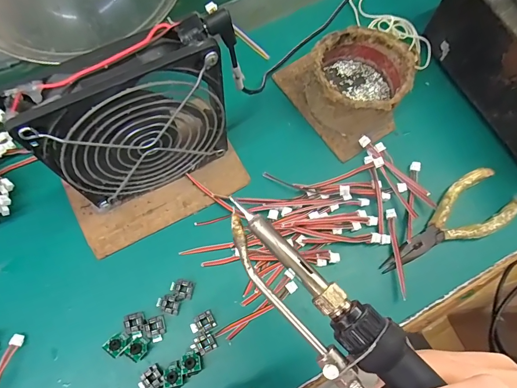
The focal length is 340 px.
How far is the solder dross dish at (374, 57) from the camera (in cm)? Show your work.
Edges: (314, 69), (415, 69)
Real span ≈ 8.9 cm
Span in the image = 415 - 314 = 101 px
Depth = focal length * real span / span in the image = 340 * 8.9 / 101 = 30.0 cm
